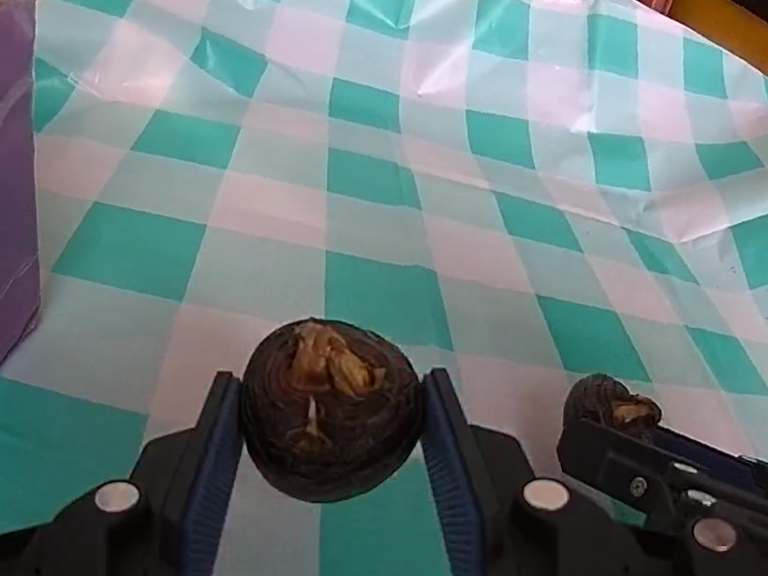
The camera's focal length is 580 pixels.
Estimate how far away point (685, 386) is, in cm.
25.9
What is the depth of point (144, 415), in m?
0.174
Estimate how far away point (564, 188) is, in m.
0.425
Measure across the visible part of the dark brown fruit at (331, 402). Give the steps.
Actual span ≈ 3.7 cm
Edges: (331, 321), (331, 500)
Span in pixels = 500 − 321 = 179 px
